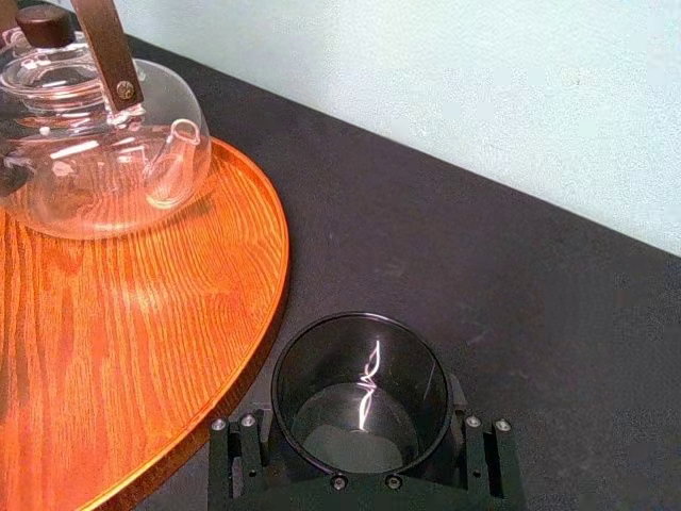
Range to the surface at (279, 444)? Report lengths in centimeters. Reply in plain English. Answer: The camera is 15.2 cm from the surface at (279, 444).
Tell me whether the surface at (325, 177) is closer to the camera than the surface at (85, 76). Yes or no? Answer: no
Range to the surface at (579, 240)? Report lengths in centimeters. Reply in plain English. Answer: 29.4 cm.
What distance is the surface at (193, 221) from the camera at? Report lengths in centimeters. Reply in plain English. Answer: It's roughly 29.5 cm from the lens.
